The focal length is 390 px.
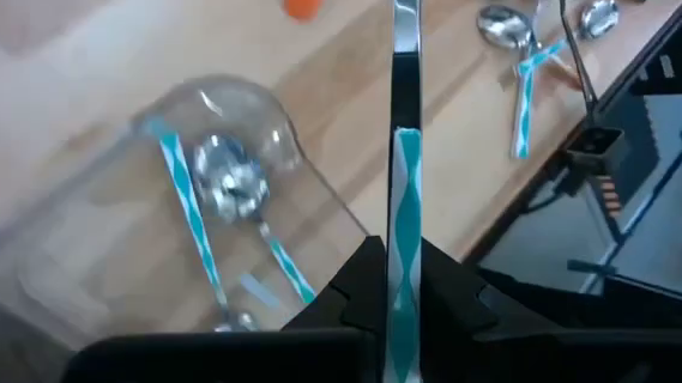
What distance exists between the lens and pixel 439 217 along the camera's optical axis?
352mm

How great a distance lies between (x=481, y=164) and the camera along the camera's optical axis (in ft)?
1.190

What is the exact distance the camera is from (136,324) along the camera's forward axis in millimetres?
254

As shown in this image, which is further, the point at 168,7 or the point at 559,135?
the point at 559,135

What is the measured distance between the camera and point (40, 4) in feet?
0.687

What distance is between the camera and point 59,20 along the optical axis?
214 millimetres

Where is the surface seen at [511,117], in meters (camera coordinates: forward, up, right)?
(0.370, 0.072, 0.166)

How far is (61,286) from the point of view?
9.20 inches

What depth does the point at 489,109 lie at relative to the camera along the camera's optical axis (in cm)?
35.7

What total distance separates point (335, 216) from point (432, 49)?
16.0 centimetres

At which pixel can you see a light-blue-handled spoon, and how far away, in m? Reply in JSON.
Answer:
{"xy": [404, 99], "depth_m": 0.082}

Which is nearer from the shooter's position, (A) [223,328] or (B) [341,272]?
(B) [341,272]

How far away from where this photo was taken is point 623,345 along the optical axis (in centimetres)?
3.4

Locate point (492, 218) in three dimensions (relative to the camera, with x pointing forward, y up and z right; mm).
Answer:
(380, -27, 151)

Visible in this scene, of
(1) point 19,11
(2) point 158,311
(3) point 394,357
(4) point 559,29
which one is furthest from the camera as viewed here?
(4) point 559,29

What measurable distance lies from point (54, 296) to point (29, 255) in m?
0.027

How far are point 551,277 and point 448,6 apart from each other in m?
0.315

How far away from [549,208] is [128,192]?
39.0 cm
